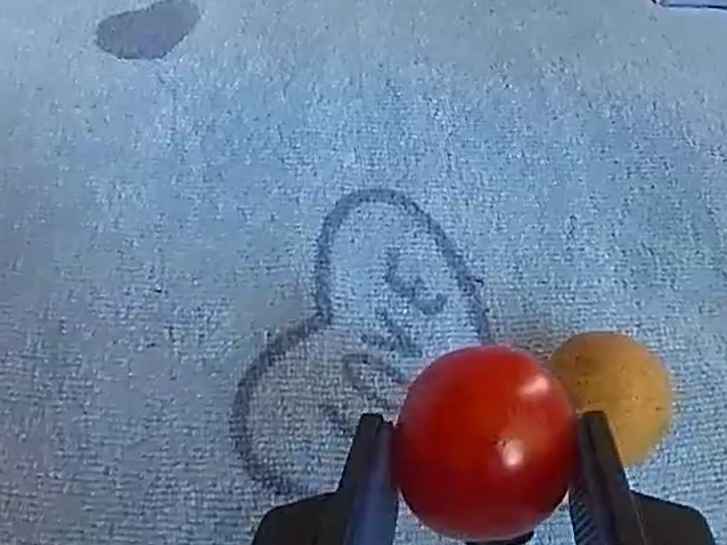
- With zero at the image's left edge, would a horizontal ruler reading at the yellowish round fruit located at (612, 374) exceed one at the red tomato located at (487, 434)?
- Yes.
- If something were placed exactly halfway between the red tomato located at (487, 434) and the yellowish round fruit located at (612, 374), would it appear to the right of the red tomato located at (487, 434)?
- Yes.
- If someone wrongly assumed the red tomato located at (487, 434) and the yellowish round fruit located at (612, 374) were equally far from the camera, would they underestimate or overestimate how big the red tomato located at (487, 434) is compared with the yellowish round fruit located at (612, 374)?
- Overestimate.
